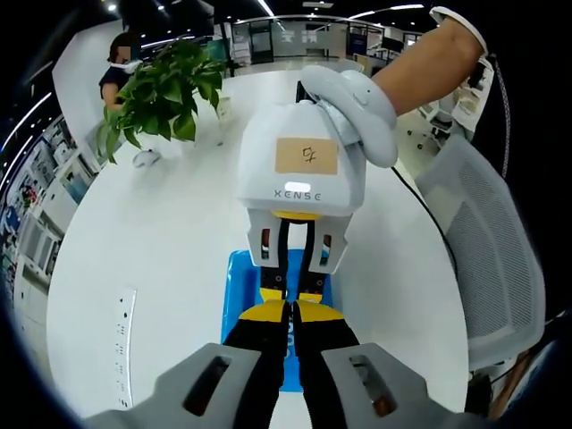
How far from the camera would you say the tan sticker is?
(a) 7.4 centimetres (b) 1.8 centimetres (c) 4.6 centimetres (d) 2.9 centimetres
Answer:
(a)
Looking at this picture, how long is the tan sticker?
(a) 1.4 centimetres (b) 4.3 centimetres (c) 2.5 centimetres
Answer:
(c)
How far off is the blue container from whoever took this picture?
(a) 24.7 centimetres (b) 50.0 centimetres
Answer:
(a)
